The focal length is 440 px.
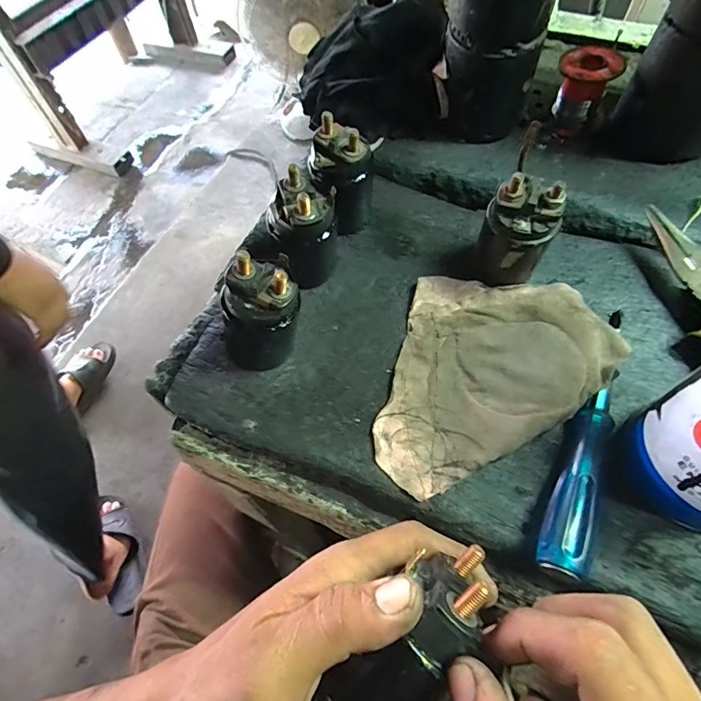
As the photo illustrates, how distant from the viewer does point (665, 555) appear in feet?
0.832

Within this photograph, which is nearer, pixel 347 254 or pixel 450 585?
pixel 450 585

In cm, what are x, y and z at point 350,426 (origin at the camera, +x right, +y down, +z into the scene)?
(0.0, 5.3, 30.4)

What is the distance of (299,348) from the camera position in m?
0.333

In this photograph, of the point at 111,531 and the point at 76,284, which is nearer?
the point at 111,531

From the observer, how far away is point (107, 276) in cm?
186.8

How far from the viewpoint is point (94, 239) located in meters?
2.032

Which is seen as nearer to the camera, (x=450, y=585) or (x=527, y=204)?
(x=450, y=585)

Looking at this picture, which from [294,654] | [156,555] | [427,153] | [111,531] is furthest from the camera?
[111,531]

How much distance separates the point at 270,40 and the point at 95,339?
3.877ft

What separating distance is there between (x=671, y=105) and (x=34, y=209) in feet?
8.500

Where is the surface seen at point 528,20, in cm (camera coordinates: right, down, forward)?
(13.1, -24.2, 32.2)

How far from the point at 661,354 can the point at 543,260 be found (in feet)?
0.362

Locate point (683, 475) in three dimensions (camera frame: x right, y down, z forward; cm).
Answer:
(17.8, 6.7, 23.4)

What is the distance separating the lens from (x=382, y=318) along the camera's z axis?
0.344m

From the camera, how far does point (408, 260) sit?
370mm

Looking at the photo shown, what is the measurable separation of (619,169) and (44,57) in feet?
7.305

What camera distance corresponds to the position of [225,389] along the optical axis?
1.022 ft

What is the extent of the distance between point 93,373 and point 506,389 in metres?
1.290

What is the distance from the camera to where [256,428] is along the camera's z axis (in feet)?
0.981

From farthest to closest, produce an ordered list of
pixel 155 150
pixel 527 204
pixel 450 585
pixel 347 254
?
pixel 155 150 > pixel 347 254 > pixel 527 204 > pixel 450 585

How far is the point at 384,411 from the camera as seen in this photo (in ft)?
1.006

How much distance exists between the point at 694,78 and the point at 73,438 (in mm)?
886
